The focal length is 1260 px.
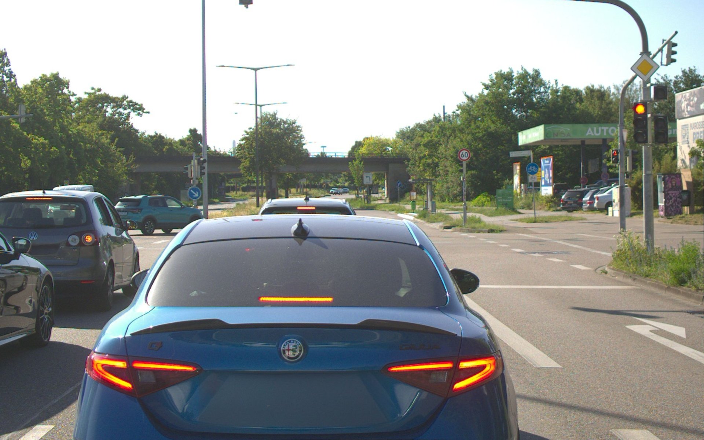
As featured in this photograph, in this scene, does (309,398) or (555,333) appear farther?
(555,333)

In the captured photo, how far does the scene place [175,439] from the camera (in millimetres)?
4608

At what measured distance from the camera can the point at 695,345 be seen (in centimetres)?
1329

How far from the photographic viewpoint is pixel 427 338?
4.82m

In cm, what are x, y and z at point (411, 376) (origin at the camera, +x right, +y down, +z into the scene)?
(23, 58, 461)

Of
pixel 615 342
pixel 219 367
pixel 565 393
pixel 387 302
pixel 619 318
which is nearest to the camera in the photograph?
pixel 219 367

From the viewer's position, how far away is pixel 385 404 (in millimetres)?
4604

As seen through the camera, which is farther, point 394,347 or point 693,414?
point 693,414

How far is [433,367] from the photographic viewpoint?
463 cm

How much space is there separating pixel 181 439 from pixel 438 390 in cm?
97

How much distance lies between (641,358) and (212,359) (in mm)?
8349

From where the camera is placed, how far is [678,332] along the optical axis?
47.9 feet

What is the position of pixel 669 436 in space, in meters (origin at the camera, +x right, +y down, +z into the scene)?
(2.08, 1.43, 8.18)

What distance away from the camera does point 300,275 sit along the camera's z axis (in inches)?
186

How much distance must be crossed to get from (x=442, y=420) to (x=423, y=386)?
164 millimetres

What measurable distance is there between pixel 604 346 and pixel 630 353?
54 centimetres

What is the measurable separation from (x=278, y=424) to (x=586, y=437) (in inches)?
155

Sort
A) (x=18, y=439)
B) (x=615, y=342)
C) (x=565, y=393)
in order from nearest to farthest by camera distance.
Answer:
(x=18, y=439), (x=565, y=393), (x=615, y=342)

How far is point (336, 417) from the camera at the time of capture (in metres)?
4.62

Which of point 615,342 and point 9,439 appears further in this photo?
point 615,342

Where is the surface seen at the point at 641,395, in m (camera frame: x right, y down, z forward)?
(2.30, 1.40, 9.89)

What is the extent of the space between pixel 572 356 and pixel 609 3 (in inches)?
552

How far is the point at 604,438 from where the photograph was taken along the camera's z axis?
8.02m
